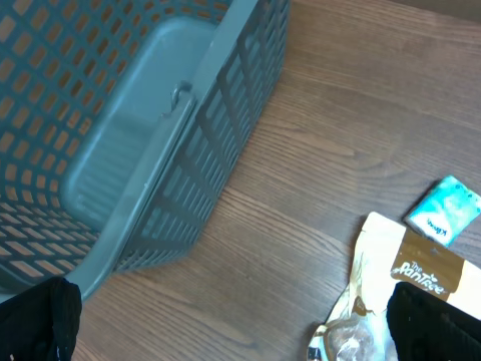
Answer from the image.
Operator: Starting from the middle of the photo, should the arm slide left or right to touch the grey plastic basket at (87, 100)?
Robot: left
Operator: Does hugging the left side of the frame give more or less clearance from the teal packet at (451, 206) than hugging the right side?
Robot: more
